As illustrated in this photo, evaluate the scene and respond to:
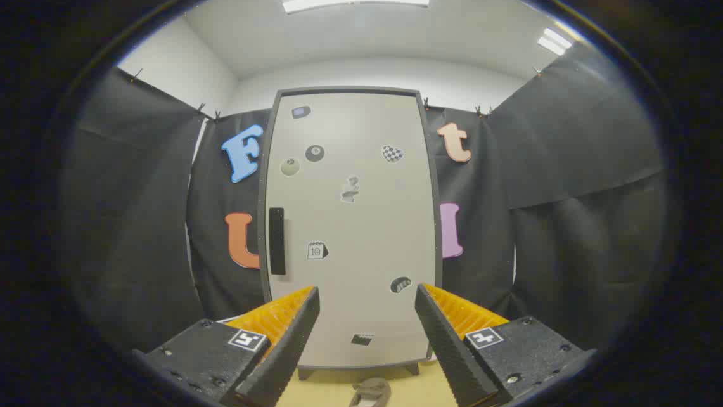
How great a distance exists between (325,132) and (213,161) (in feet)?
3.396

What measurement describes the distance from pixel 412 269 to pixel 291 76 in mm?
2072

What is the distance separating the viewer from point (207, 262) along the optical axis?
85.2cm

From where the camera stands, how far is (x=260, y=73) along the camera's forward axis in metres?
1.570

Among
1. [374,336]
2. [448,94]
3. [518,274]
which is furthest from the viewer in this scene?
[448,94]

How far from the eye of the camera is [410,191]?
417 millimetres

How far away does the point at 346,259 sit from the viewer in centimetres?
39.6

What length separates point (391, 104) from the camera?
45.3 cm

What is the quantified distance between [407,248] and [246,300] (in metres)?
0.894

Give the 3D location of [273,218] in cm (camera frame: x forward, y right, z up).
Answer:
(36.8, -16.7, -3.1)

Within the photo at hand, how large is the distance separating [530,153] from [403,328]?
958mm

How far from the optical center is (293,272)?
1.267 ft

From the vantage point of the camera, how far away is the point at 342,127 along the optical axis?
437 millimetres

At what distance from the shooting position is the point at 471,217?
3.268 ft

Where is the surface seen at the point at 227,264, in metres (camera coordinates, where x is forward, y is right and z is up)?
(0.857, -0.682, -0.344)

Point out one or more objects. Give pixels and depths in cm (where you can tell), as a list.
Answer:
- yellow floor (323, 401)
- black vertical handle (276, 241): 36.3 cm
- tall pale shoe cabinet (355, 230): 40.4 cm
- brown shoe (371, 395)

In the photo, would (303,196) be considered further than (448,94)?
No

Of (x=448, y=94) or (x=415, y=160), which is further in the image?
(x=448, y=94)
